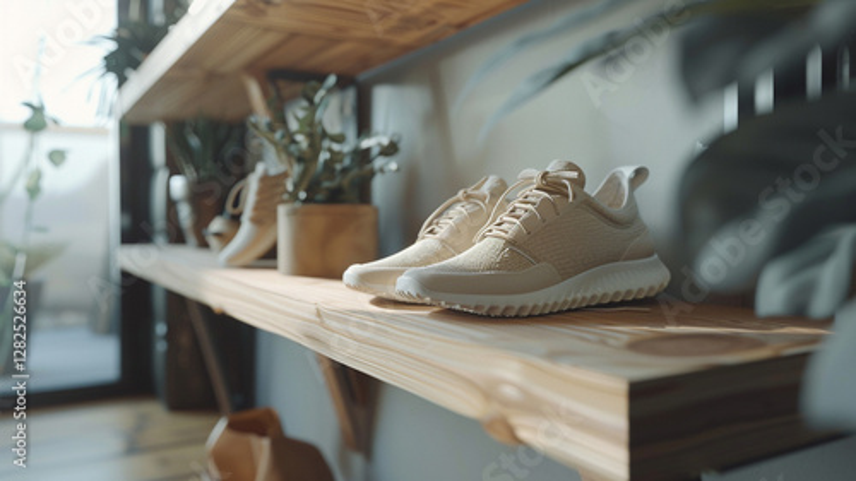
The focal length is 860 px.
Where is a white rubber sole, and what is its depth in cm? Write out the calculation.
Position in the image: (557, 293)
Opposite edges: (403, 296), (670, 276)
Span in pixels = sqrt((670 - 403)**2 + (296 - 276)**2) = 268 px
True span ~ 26.4 cm
Depth = focal length * true span / span in pixels = 860 * 26.4 / 268 = 84.7 cm
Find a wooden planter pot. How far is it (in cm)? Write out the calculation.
Position in the image: (324, 238)
Opposite edges: (278, 245), (375, 230)
Span in pixels = sqrt((375 - 278)**2 + (245 - 230)**2) = 98 px
True span ~ 14.9 cm
Depth = focal length * true span / span in pixels = 860 * 14.9 / 98 = 130.8 cm
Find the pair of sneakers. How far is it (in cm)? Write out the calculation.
Position in the image: (524, 247)
Opposite edges: (343, 278), (647, 233)
Span in pixels = sqrt((647 - 343)**2 + (278 - 233)**2) = 307 px
True span ~ 30.5 cm
Depth = focal length * true span / span in pixels = 860 * 30.5 / 307 = 85.4 cm
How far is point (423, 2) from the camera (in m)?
1.22
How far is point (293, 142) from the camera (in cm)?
135.2
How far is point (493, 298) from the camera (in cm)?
79.9
